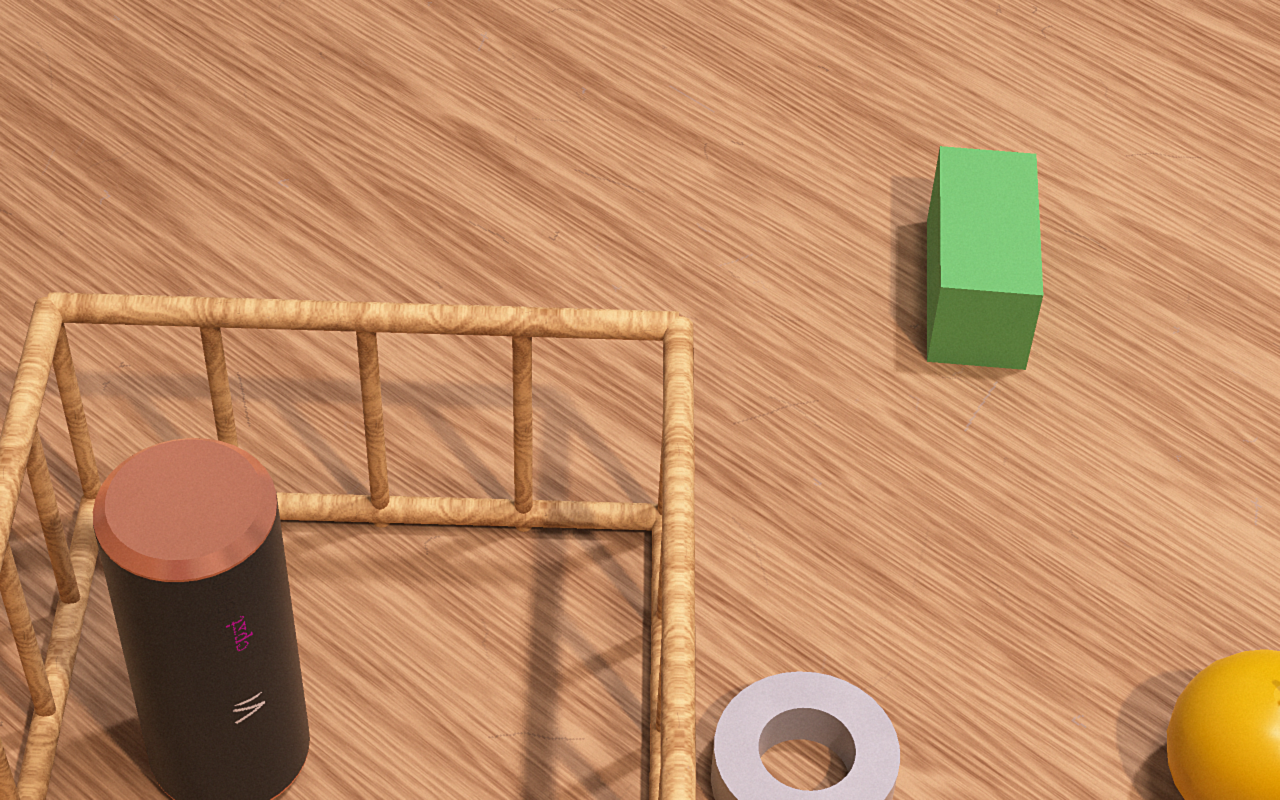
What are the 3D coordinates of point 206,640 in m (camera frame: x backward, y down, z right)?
(-0.672, 0.071, -0.127)

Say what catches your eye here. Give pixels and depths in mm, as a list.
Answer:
- can (205, 618): 664 mm

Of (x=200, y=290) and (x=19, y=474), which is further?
(x=200, y=290)

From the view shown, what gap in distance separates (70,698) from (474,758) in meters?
0.139

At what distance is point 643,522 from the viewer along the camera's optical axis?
822 mm

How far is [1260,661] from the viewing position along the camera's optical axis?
73.4cm

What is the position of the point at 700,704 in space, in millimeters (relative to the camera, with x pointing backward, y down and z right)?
(-782, 104, 21)

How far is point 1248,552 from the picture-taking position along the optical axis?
0.833 m

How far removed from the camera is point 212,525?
0.657 metres

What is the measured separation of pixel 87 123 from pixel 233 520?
36.2 centimetres

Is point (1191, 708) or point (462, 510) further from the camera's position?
point (462, 510)

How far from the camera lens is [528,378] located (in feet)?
2.520

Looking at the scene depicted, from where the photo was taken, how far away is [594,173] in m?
0.956

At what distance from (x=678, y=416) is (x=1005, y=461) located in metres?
0.188

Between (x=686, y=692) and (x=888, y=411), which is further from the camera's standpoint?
(x=888, y=411)

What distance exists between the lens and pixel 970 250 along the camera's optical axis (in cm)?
87.3

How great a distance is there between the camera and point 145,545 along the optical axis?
2.137 feet

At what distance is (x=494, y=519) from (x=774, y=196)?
0.211 m
